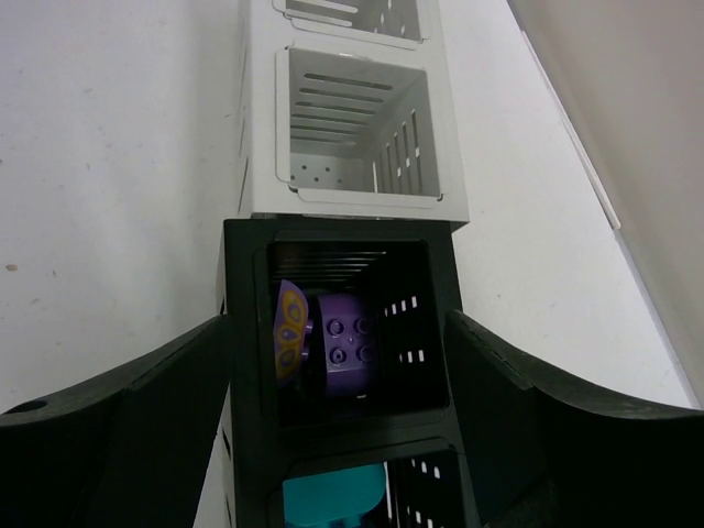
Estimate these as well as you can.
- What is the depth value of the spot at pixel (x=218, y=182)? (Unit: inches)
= 12.4
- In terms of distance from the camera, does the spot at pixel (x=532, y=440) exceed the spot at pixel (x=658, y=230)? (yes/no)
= No
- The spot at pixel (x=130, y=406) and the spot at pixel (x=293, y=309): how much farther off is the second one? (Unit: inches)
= 6.6
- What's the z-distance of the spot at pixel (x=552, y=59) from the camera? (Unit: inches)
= 18.5
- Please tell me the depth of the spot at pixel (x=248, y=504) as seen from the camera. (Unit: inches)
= 6.1
